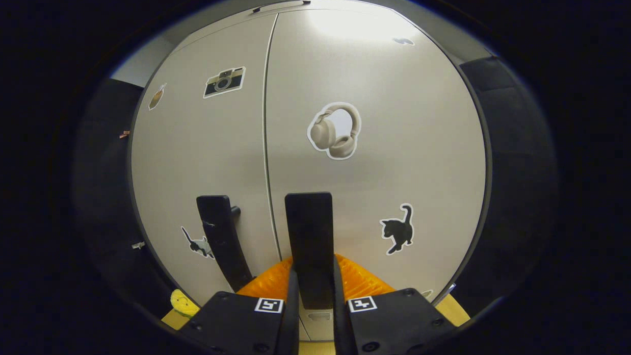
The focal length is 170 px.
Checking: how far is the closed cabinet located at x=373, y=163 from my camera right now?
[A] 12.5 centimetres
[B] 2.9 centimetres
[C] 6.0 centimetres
[A]
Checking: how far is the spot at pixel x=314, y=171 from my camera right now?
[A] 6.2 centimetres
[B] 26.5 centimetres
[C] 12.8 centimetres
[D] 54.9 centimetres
[C]
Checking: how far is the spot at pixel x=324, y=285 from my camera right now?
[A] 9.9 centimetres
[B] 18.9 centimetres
[A]
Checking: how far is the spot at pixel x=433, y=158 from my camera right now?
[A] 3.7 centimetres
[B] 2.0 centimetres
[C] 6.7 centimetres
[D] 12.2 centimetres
[D]
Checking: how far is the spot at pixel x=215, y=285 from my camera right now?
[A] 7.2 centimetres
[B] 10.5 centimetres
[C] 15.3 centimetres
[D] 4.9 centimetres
[C]
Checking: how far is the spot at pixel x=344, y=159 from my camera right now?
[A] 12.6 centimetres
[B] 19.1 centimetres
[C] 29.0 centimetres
[A]
